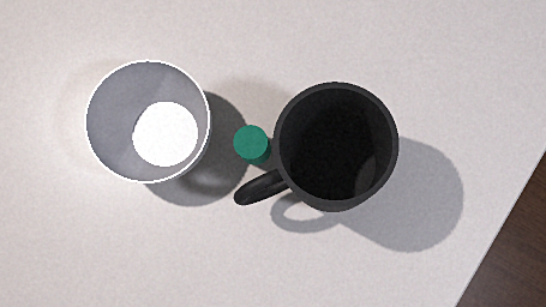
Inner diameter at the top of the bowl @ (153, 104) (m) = 0.092 m
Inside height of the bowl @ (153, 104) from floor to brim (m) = 0.049 m
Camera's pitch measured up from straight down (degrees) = 11 degrees
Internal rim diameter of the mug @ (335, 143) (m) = 0.077 m
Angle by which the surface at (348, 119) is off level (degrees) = 88 degrees
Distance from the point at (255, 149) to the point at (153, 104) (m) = 0.104 m
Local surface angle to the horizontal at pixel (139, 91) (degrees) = 60 degrees
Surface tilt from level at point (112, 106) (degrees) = 68 degrees
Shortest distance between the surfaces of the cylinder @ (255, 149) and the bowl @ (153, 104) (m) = 0.018 m
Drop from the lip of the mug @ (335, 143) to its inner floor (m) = 0.096 m
